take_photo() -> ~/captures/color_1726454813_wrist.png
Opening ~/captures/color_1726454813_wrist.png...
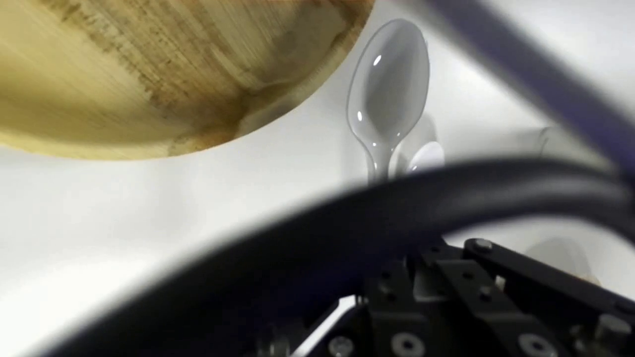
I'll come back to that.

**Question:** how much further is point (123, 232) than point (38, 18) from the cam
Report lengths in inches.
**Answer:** 1.4in

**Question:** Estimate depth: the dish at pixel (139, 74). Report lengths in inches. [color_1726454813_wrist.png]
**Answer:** 6.3in

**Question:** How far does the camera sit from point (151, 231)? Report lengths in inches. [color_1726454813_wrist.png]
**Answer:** 7.3in

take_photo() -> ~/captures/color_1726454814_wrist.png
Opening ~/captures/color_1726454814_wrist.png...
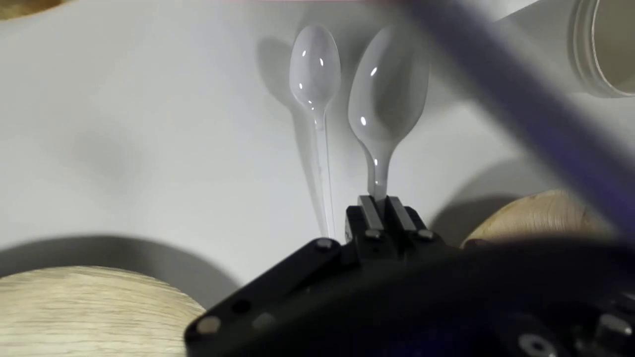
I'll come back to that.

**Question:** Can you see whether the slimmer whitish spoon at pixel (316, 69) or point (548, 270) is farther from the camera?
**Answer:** The slimmer whitish spoon at pixel (316, 69)

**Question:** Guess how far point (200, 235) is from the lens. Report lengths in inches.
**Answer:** 9.5in

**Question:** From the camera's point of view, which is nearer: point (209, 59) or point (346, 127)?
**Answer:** Point (209, 59)

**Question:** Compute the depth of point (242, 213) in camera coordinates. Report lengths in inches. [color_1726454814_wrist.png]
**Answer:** 9.7in

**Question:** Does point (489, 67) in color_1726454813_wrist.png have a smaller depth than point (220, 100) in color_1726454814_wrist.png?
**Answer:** No

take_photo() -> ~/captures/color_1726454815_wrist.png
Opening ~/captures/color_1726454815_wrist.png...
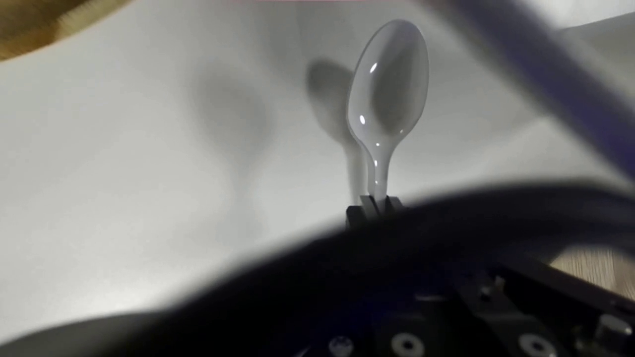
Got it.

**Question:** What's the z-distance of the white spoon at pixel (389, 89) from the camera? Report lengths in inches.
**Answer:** 6.8in

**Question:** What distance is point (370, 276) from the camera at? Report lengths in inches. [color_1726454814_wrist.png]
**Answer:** 3.8in

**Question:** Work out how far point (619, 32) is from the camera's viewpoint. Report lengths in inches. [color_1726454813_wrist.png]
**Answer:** 12.7in

